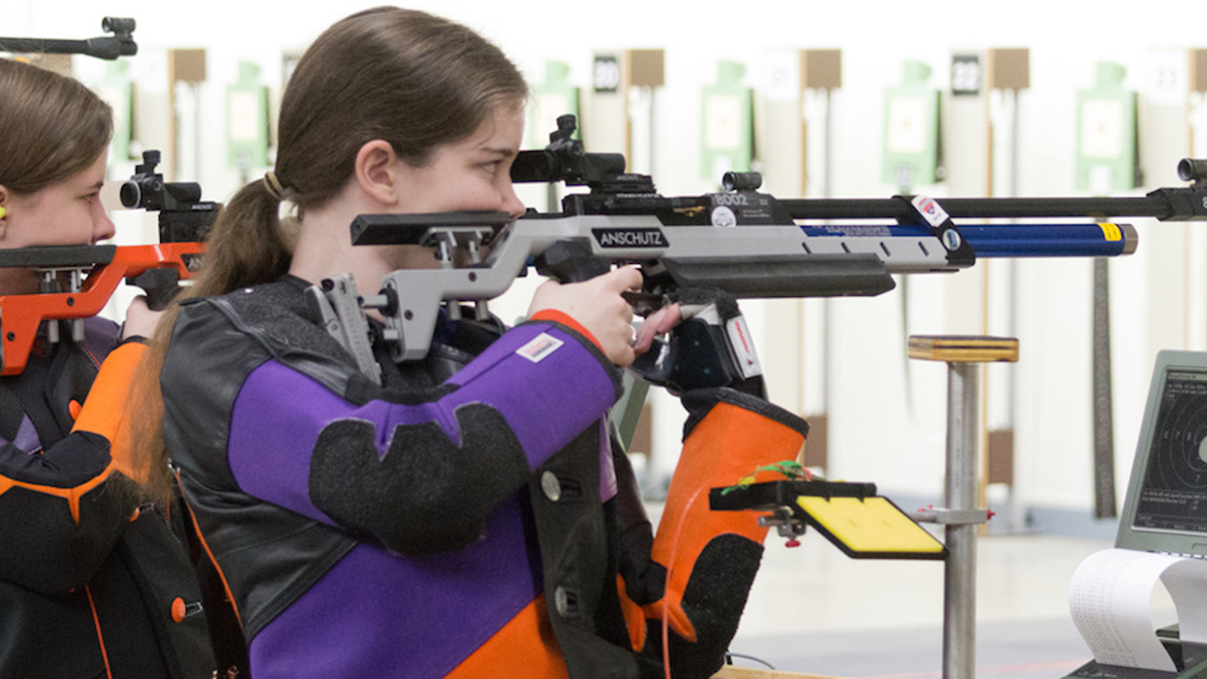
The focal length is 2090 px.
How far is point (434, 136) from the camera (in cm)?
167.5
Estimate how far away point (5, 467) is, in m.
1.956
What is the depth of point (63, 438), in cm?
204.5
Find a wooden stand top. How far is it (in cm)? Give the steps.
Location: (963, 348)
Edge pixels: (909, 346), (1018, 350)
Size in the image = √((1018 − 909)² + (350 − 346)²) = 109 px
Real size ≈ 10.8 cm
Depth = focal length × real size ÷ size in the image = 2090 × 10.8 ÷ 109 = 207.1 cm
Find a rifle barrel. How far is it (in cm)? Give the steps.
Location: (975, 207)
Edge pixels: (784, 207), (1167, 207)
Size in the image = 1167 − 784 = 383 px
Real size ≈ 37.9 cm
Depth = focal length × real size ÷ size in the image = 2090 × 37.9 ÷ 383 = 206.8 cm
